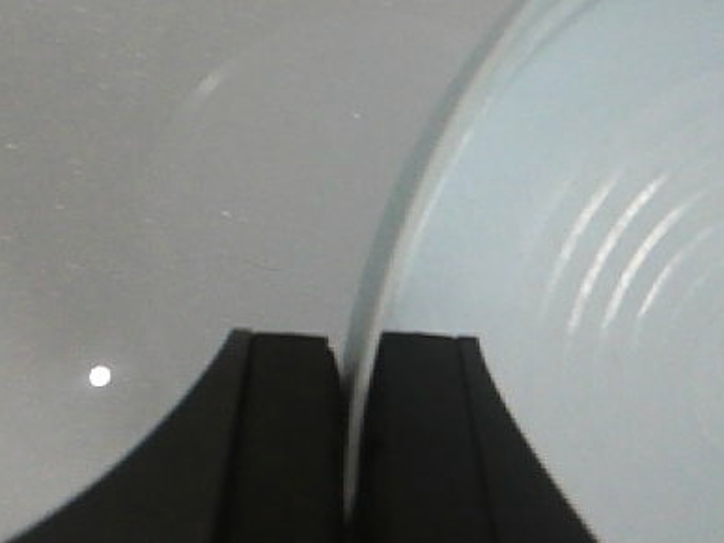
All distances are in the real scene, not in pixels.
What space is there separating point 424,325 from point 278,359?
0.109ft

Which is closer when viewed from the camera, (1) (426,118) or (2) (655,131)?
(2) (655,131)

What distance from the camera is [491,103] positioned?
132 mm

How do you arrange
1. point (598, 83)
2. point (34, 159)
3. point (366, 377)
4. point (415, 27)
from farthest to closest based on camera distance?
point (415, 27)
point (34, 159)
point (598, 83)
point (366, 377)

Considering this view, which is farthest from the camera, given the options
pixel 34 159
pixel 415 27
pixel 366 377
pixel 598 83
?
pixel 415 27

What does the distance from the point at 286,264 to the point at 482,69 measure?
9.2 centimetres

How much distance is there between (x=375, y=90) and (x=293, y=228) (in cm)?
3.9

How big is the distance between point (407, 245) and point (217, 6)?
0.317 ft

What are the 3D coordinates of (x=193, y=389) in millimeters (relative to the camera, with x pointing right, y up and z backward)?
(-18, -13, -101)

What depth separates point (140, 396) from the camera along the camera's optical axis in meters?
0.205

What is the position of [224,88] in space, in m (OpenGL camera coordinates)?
(-0.031, 0.041, -0.204)

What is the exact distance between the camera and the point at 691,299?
15.0cm

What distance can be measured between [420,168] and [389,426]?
0.059 m

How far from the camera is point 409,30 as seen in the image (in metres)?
0.218

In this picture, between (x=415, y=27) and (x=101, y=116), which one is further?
(x=415, y=27)

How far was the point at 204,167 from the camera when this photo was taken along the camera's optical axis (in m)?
0.204

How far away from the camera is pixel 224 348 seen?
4.31 inches

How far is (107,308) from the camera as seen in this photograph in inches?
7.87

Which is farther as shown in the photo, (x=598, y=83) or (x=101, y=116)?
(x=101, y=116)

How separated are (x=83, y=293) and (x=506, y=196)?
103 millimetres

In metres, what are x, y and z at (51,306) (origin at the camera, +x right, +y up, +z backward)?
(-0.066, -0.007, -0.196)

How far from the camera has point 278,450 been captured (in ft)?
0.305

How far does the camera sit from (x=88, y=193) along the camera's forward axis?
0.196m
